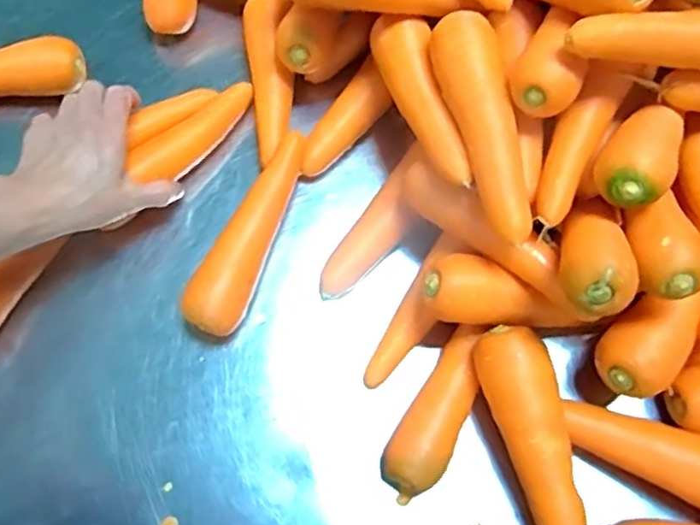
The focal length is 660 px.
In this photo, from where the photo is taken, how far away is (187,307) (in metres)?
0.49

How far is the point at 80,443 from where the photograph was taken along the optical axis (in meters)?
0.49

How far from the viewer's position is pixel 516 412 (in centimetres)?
44.7

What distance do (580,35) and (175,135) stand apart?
32.1 centimetres

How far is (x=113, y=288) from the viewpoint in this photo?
0.53 m

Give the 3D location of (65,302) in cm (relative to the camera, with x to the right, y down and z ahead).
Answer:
(-23.4, 3.3, 53.2)

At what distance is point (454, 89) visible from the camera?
0.46 m

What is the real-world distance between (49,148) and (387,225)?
262 millimetres

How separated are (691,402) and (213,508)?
345 mm

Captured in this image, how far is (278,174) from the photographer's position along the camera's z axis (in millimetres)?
525

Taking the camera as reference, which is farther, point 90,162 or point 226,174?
point 226,174

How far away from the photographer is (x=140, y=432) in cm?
49.1

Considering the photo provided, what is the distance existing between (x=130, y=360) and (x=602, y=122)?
388 mm

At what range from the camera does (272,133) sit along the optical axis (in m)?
0.55

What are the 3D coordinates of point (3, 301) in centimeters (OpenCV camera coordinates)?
(-26.7, 3.0, 49.6)

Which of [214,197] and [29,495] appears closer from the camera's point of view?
[29,495]

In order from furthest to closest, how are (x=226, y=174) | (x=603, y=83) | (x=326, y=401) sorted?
1. (x=226, y=174)
2. (x=326, y=401)
3. (x=603, y=83)

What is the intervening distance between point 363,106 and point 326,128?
0.04m

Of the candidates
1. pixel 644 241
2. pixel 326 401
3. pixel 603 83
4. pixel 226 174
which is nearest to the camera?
pixel 644 241

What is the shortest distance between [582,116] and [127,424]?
39.3cm

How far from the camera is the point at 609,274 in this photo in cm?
39.1

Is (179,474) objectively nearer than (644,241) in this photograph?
No

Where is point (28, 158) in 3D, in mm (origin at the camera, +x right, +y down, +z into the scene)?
(-233, -75, 466)
